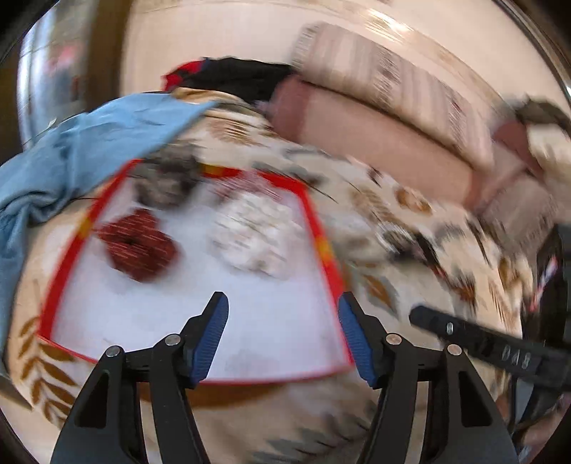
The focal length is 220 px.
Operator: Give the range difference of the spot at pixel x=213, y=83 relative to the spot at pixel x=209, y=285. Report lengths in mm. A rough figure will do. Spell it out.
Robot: Three hundred eighty-five millimetres.
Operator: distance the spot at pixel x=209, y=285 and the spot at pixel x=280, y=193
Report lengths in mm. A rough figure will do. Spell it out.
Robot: One hundred eighty-three millimetres.
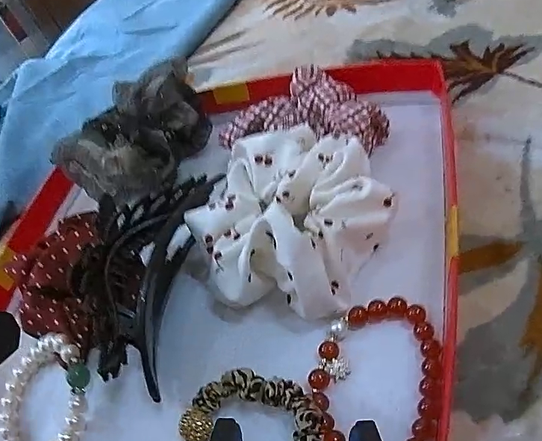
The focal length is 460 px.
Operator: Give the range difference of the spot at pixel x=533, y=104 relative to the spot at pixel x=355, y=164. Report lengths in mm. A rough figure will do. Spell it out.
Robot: Forty-seven millimetres.
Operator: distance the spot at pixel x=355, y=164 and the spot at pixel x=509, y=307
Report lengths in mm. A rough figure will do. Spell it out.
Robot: Eighty-six millimetres.
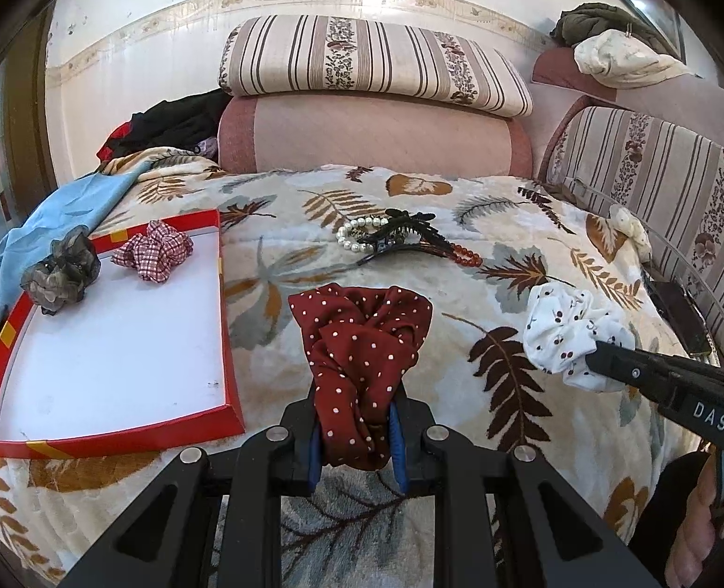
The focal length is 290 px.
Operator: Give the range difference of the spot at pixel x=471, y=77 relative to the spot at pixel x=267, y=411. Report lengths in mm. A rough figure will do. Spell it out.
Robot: Three hundred thirty-nine millimetres.
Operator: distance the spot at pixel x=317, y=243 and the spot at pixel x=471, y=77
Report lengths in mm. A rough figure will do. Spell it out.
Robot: Five hundred sixty-five millimetres.
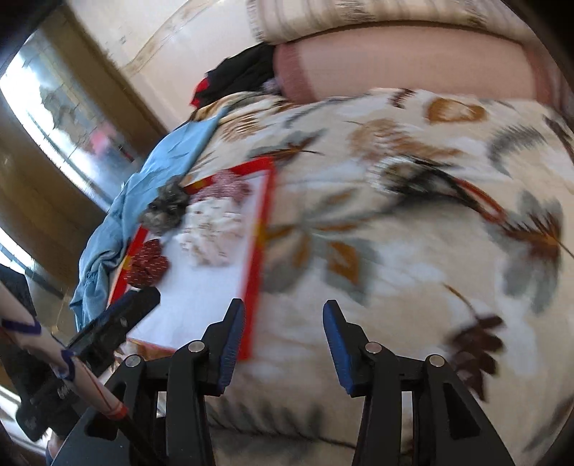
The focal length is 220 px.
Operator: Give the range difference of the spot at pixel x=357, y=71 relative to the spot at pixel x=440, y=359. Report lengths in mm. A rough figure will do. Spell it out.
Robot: Three hundred seven millimetres.
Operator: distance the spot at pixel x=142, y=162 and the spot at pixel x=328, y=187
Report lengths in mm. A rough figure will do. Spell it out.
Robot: One thousand one hundred fifty-one millimetres.
